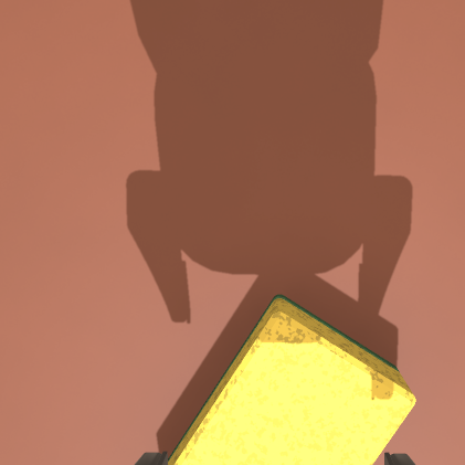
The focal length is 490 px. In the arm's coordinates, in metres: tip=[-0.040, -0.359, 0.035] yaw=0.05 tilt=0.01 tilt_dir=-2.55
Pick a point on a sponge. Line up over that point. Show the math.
Sponge: pixel (288, 419)
Going straight down, the gripper lands at: (277, 425)
Offset right in the image ≈ 0.004 m
Offset up in the image ≈ 0.002 m
Image right, in the arm's axes = (cos(yaw), sin(yaw)) = (cos(0.05), sin(0.05)) = (0.999, 0.050)
Image up, in the arm's axes = (-sin(yaw), cos(yaw)) = (-0.050, 0.999)
Move = offset right × image right + offset up × image up = 0.004 × (0.999, 0.050) + 0.002 × (-0.050, 0.999) = (0.004, 0.002) m
Target = tip + move = (-0.040, -0.359) + (0.004, 0.002) = (-0.036, -0.357) m
Distance to move = √(0.004² + 0.002²) = 0.004 m
Lined up before the move (within 0.02 m)? 0.004 < 0.02, so yes
